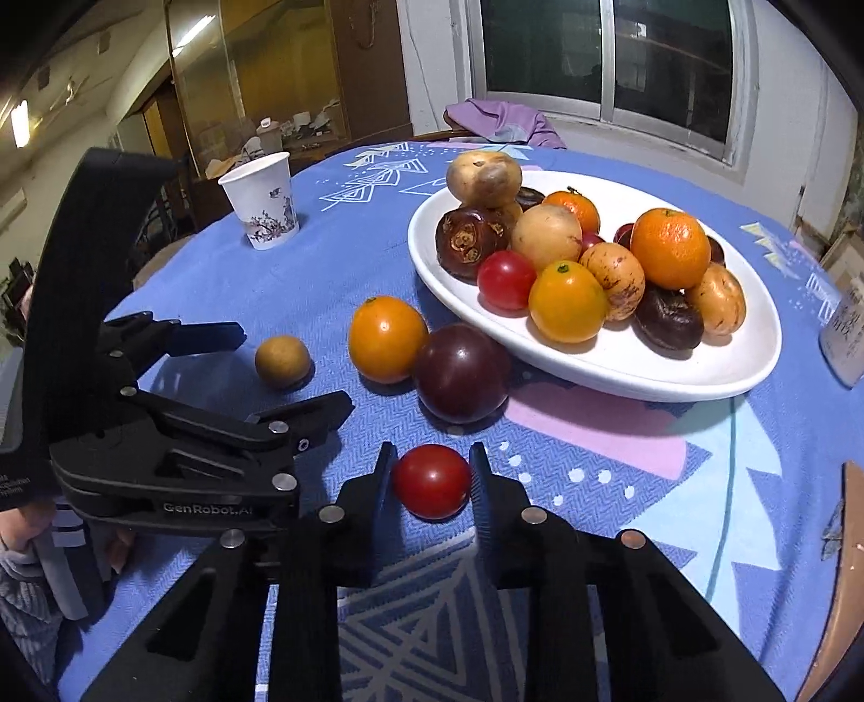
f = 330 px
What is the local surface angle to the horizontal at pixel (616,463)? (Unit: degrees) 0 deg
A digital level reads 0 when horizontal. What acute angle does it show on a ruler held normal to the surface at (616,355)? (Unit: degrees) 88 deg
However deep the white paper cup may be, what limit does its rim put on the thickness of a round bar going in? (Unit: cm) 6 cm
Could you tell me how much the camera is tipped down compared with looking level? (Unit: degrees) 47 deg
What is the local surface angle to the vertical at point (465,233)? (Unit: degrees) 41 deg
